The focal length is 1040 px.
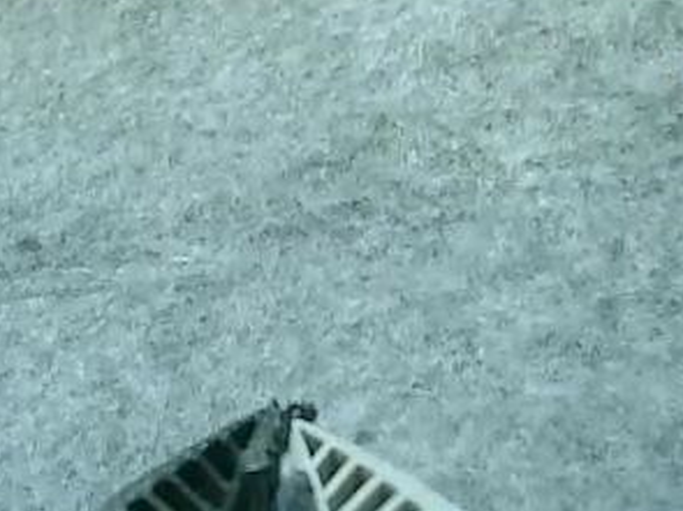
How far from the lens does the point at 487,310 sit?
0.19 meters

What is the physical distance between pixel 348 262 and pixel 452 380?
0.03 m

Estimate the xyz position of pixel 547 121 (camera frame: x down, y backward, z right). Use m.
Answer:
(-0.026, -0.208, 0.041)

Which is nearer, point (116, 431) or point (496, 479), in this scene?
point (496, 479)

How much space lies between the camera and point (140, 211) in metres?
0.23

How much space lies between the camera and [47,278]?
232 millimetres

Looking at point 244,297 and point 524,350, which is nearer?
point 524,350

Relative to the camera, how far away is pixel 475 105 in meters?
0.21

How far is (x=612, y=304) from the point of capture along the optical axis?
185 millimetres

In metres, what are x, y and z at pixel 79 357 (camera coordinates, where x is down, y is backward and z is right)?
(0.021, -0.218, -0.055)

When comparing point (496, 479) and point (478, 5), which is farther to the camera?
point (478, 5)

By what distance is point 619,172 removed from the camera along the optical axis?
19.7 centimetres

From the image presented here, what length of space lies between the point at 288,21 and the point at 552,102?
6.9cm

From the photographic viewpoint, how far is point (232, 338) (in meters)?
0.21

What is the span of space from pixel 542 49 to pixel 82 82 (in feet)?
0.37

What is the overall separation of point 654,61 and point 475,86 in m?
0.04

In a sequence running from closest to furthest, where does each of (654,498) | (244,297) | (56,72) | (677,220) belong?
1. (654,498)
2. (677,220)
3. (244,297)
4. (56,72)

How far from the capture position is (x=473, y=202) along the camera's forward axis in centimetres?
20.4

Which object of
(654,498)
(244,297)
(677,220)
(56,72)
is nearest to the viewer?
(654,498)

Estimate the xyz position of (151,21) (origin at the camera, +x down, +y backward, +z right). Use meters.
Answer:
(-0.058, -0.261, -0.047)

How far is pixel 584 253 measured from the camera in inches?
7.52

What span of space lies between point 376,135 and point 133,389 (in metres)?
0.07

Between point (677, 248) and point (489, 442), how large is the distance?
0.05 meters
